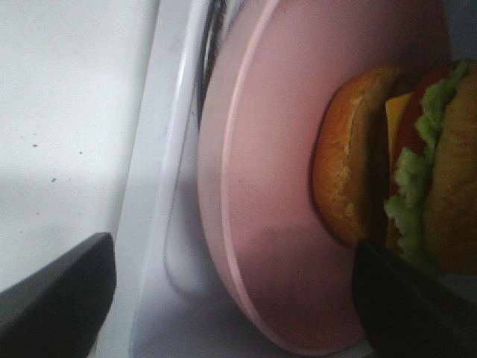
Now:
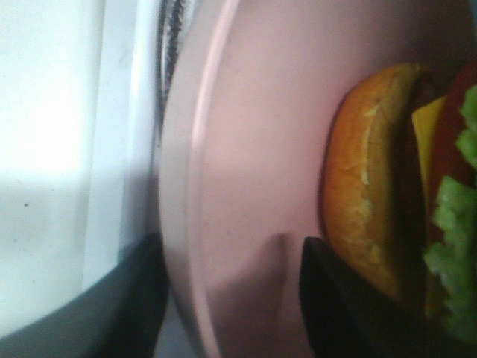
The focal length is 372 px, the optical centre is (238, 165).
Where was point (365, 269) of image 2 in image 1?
[343, 223]
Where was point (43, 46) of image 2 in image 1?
[97, 19]
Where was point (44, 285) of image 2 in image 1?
[85, 211]
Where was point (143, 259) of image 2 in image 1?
on the gripper
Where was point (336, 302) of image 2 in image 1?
on the gripper
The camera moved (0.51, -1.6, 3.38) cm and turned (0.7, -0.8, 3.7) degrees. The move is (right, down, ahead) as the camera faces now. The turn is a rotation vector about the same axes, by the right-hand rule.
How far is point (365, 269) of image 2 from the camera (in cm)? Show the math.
In image 1: (343, 223)
Lens distortion: small
With the camera's turn undone = (343, 223) rotated by (-0.7, 0.8, -3.7) degrees = (353, 221)
Shift in y = 221 − 269 = -48 px
Pixels from centre = 221 − 165 = 56 px
Depth = (focal length × move down − pixels from centre × move ahead) / shift = (372 × (-1.6) − 56 × 3.38) / (-48) = (-595.2 − 189.28) / (-48) = -784.48 / (-48) = 16.3 cm
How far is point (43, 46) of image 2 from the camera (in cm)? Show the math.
In image 1: (97, 19)
Lens distortion: small
With the camera's turn undone = (97, 19) rotated by (-0.7, 0.8, -3.7) degrees = (95, 34)
Shift in x = 95 − 43 = 52 px
Pixels from centre = 95 − 238 = -143 px
Depth = (focal length × move right − pixels from centre × move ahead) / shift = (372 × 0.51 − (-143) × 3.38) / 52 = (189.72 − (-483.34)) / 52 = 673.06 / 52 = 12.9 cm
